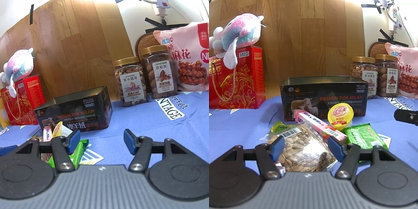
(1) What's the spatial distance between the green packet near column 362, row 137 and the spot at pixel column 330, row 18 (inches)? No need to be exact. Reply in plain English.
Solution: Estimated: 17 inches.
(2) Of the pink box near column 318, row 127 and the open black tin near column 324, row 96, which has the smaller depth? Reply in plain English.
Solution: Looks like the pink box.
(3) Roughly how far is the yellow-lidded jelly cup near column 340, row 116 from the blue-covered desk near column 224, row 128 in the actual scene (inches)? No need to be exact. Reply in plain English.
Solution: ~10 inches
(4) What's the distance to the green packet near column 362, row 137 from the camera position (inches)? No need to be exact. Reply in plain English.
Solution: Looks like 7 inches.
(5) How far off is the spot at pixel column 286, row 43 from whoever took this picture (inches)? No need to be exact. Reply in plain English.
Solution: Somewhere near 16 inches.
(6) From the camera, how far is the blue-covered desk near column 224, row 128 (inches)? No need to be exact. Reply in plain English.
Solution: It's roughly 9 inches from the lens.
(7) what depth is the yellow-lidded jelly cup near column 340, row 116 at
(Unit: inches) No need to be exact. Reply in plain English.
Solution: Its depth is about 8 inches.
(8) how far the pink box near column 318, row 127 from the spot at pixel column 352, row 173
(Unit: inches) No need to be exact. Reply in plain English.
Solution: It's about 5 inches.
